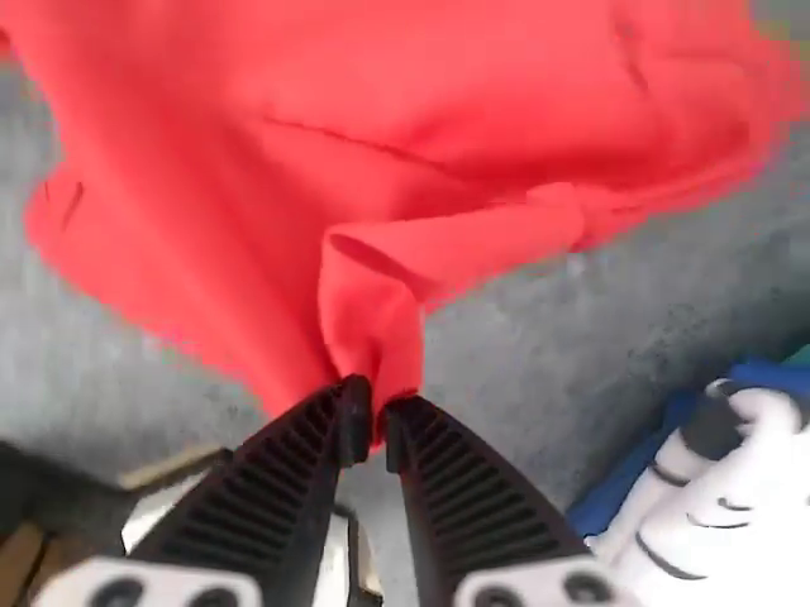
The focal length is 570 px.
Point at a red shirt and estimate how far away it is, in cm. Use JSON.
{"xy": [380, 177], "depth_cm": 18.5}
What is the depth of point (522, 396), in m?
0.236
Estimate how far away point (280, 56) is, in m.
0.175
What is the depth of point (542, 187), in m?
0.181
